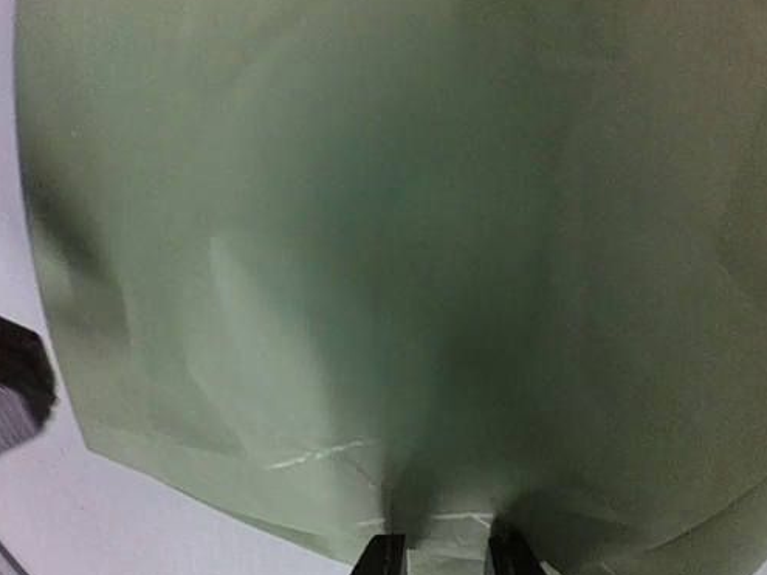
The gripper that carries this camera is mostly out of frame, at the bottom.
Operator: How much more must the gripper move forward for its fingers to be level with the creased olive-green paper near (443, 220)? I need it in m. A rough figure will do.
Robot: 0.02 m
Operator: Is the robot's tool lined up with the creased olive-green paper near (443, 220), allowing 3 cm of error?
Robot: no
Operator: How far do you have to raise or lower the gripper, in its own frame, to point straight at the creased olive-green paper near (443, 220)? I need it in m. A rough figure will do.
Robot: 0.06 m up
